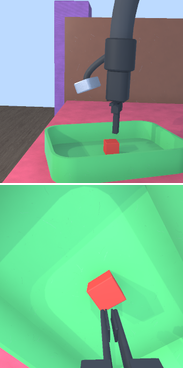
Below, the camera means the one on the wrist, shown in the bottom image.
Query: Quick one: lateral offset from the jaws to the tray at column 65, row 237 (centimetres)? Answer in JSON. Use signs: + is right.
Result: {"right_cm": -4.2}
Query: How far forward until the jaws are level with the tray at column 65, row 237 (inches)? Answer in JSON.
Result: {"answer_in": 2.0}
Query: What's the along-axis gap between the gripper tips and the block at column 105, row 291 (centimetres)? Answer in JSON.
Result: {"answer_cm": 2.0}
